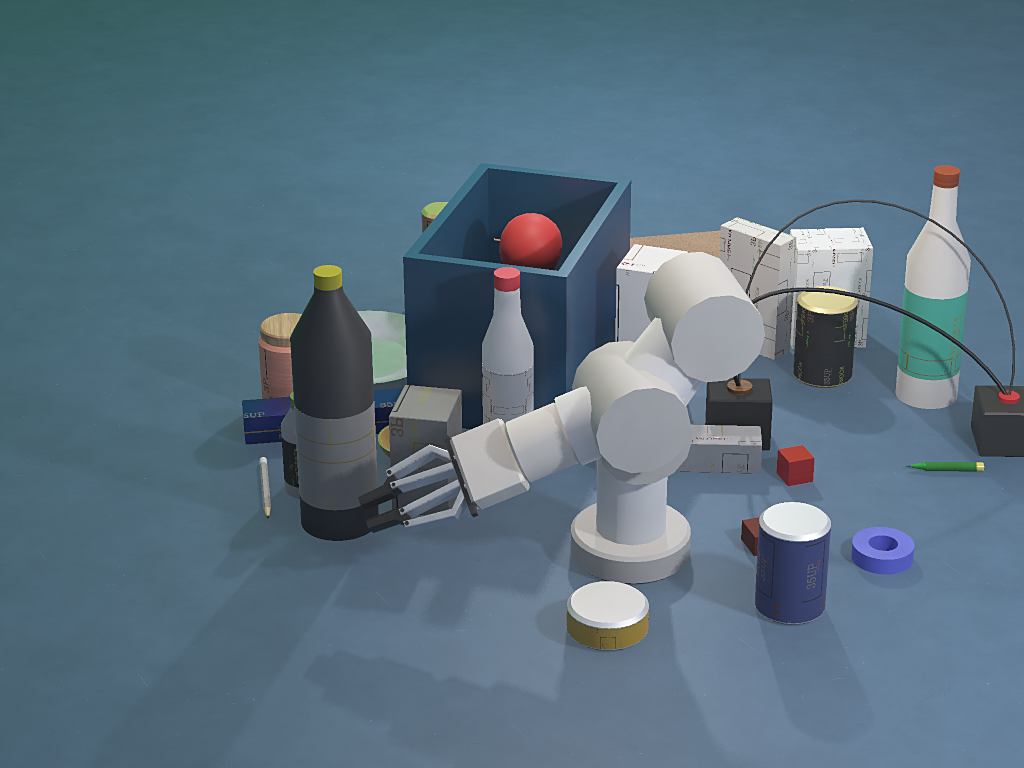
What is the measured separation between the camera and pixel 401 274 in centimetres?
307.6

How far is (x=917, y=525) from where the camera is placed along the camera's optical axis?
2.48 m

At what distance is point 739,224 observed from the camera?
2821 mm

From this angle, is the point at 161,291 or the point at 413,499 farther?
the point at 161,291

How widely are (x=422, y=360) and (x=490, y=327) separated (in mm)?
134

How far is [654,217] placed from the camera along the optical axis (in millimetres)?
3243

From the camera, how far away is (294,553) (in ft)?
8.01

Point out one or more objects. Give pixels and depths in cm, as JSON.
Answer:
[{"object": "pencil", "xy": [265, 486], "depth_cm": 255.4}, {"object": "box", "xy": [767, 278], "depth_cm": 279.8}]

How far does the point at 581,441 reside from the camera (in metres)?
2.29

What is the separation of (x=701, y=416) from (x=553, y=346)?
0.757ft

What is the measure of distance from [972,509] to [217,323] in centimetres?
103.5

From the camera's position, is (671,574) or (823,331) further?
(823,331)

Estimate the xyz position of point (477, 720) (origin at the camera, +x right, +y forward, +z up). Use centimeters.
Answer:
(-3.4, 217.2, -33.0)

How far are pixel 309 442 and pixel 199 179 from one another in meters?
1.07

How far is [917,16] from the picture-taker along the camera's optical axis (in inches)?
158.73

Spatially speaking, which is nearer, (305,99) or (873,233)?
(873,233)

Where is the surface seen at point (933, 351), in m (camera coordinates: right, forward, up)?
(0.512, 2.687, 0.039)

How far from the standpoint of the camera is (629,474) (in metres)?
2.33
